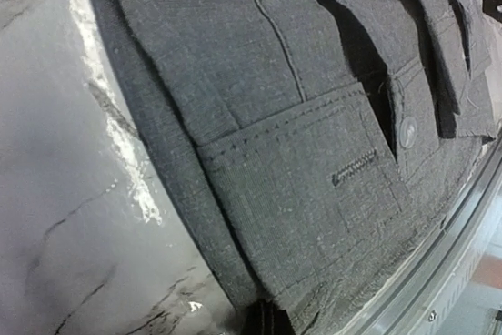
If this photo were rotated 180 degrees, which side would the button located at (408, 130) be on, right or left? Left
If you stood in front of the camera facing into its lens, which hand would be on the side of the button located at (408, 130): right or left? Left
